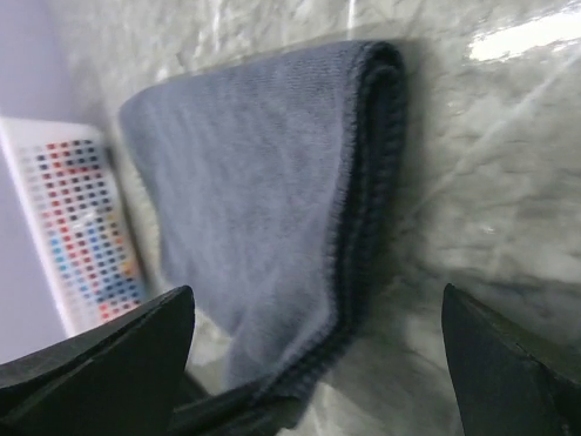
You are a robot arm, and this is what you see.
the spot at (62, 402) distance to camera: 3in
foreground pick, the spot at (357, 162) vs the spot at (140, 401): the spot at (140, 401)
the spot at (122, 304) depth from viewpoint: 24in
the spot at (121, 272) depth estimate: 24in
